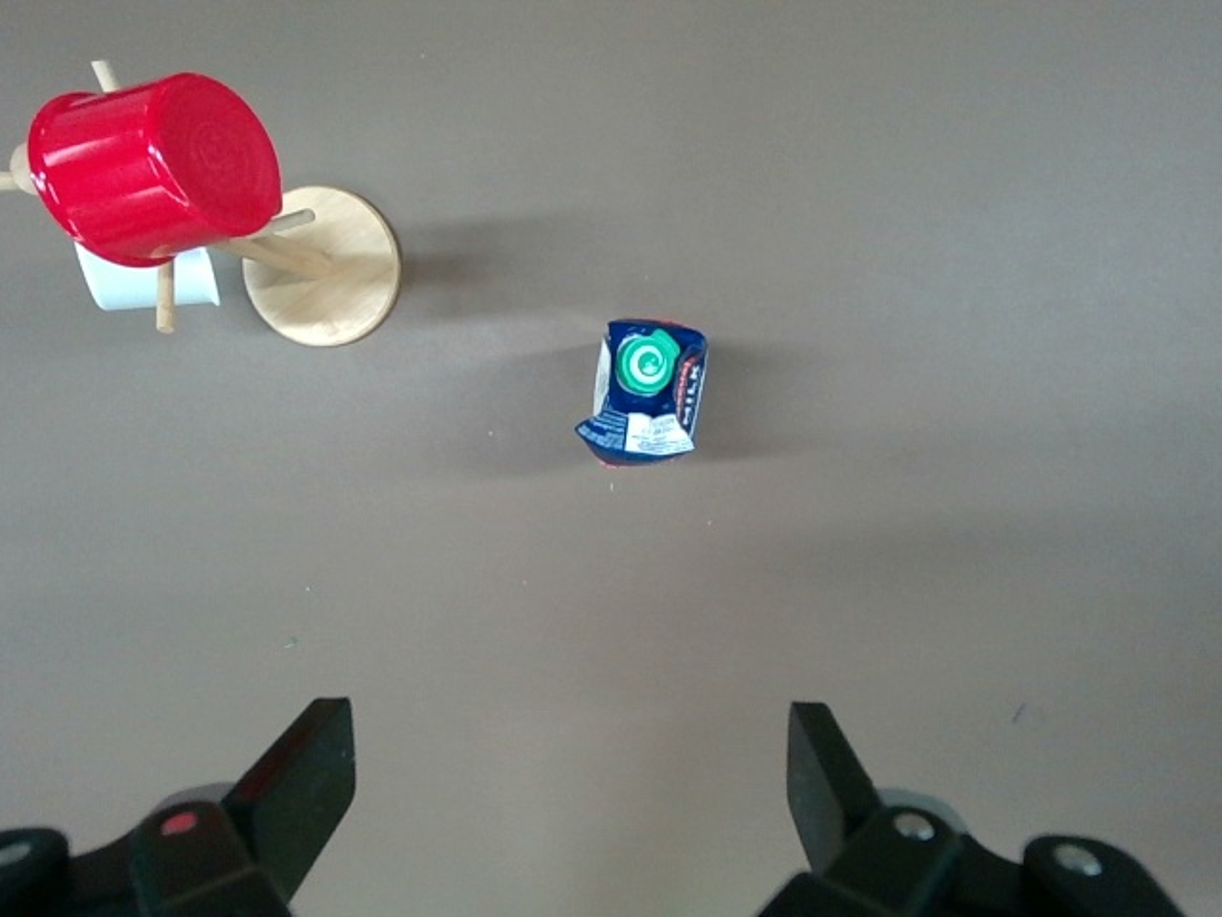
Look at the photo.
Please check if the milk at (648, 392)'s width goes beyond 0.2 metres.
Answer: no
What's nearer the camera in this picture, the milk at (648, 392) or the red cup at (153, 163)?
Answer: the red cup
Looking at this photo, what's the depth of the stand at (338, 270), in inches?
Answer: around 23.1 inches
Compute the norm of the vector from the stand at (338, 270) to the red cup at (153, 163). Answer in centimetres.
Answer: around 30.6 centimetres
